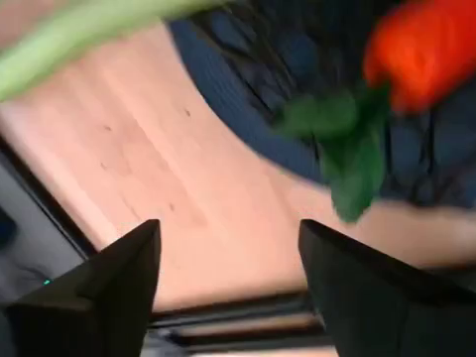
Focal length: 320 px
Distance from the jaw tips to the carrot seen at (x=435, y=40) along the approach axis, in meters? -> 0.059 meters ahead.
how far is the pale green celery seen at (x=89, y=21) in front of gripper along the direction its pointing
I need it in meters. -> Around 0.042 meters to go.
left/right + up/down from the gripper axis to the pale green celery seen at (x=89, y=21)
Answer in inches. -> It's 2.1 inches to the left and 2.8 inches up in the gripper's frame.
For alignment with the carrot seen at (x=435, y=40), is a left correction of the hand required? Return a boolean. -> false
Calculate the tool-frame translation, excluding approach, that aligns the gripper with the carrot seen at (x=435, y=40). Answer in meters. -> In the gripper frame, pointing the fingers straight at the carrot seen at (x=435, y=40) calls for a shift of 0.096 meters to the right and 0.066 meters up.
